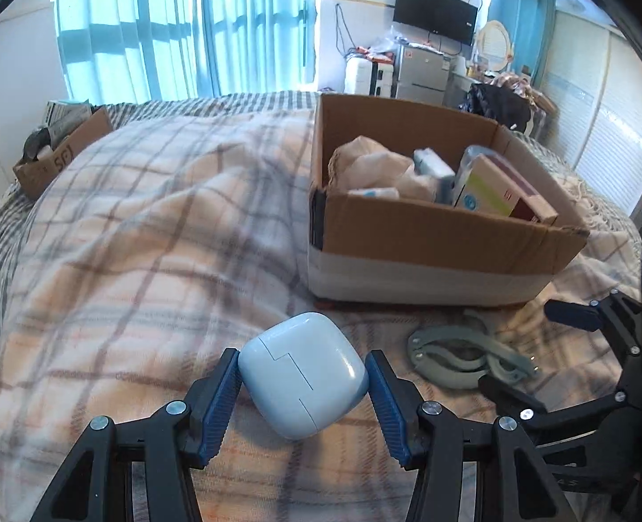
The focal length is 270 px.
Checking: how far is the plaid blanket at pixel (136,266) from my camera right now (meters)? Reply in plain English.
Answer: The distance from the camera to the plaid blanket at pixel (136,266) is 0.159m.
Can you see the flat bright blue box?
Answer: no
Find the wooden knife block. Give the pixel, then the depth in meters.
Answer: The camera can't see the wooden knife block from here.
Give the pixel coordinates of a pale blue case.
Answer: (303,375)
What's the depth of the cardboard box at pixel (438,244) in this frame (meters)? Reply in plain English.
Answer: The distance between the camera and the cardboard box at pixel (438,244) comes out to 0.145m.
